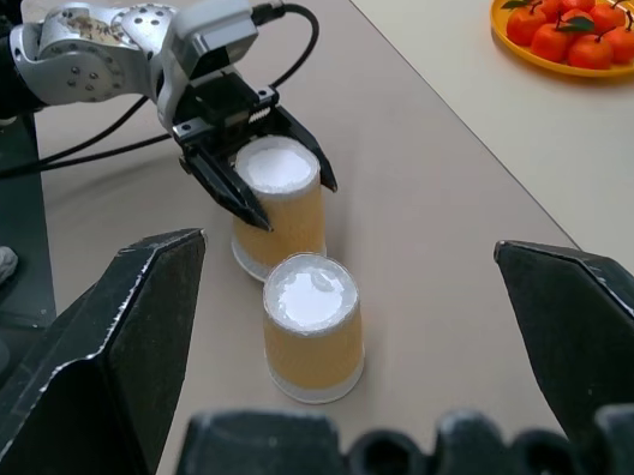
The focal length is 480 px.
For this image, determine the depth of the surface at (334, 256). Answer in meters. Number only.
0.364
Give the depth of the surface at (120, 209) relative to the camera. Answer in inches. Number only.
15.3
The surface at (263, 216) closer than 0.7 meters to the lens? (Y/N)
Y
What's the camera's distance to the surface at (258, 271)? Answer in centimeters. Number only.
33.4
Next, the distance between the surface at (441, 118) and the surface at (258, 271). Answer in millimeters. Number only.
250
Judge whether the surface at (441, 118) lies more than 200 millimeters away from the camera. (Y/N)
Y
